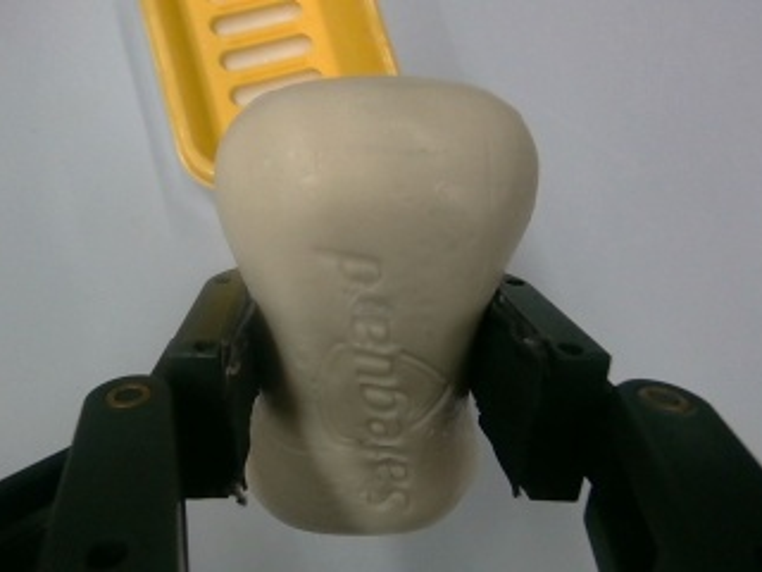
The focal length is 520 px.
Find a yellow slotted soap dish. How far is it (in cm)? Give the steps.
Pixel: (236, 48)
Opposite edges: (166, 95), (387, 38)
Span in pixels = √((387 − 166)² + (95 − 38)²) = 228 px
Actual span ≈ 9.1 cm
Depth = focal length × actual span / span in pixels = 520 × 9.1 / 228 = 20.8 cm
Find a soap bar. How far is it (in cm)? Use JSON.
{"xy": [377, 170], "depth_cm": 6.7}
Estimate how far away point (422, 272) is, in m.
0.072
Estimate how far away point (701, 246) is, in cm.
24.3
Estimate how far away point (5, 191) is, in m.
0.226
